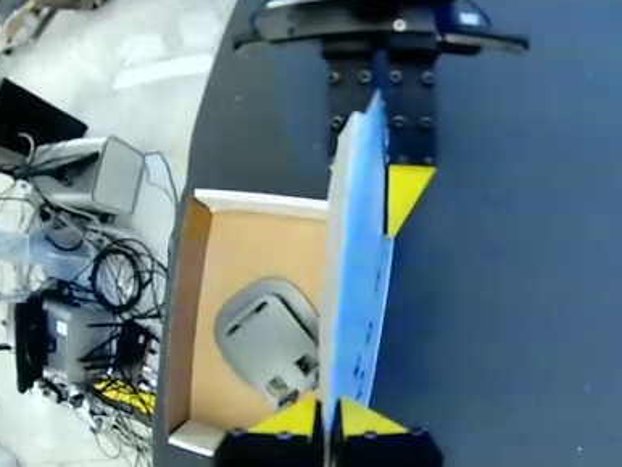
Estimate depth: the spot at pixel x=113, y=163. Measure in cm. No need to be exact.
92
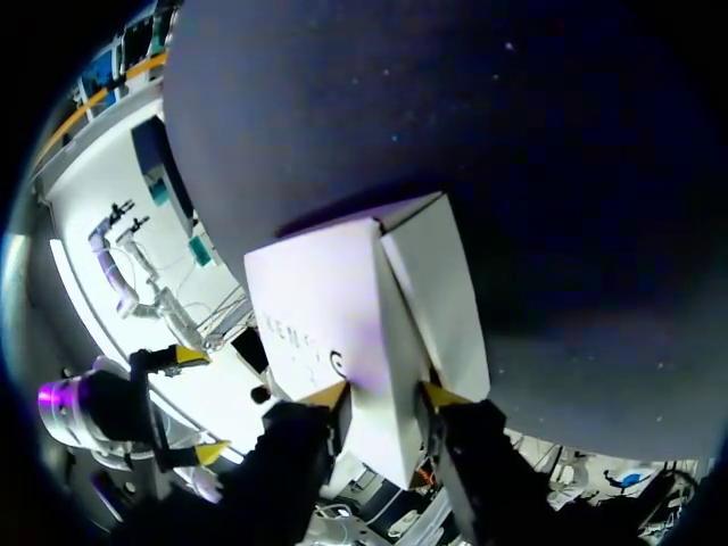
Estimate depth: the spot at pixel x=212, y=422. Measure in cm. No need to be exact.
243
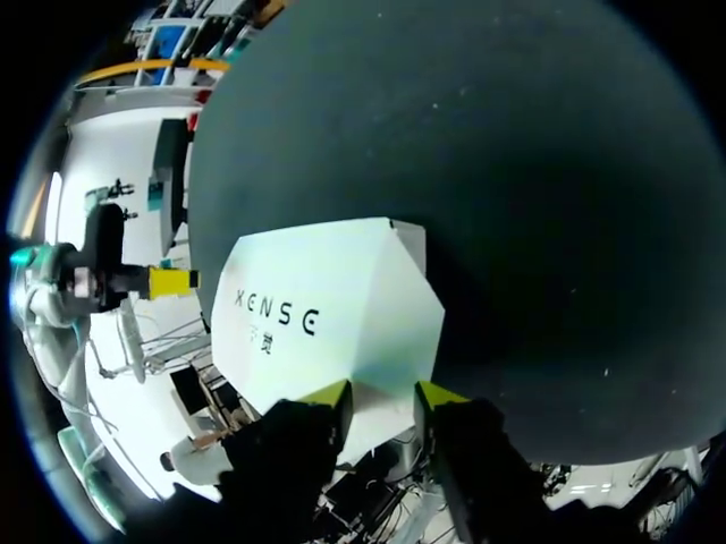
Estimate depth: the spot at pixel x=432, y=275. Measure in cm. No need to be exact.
15
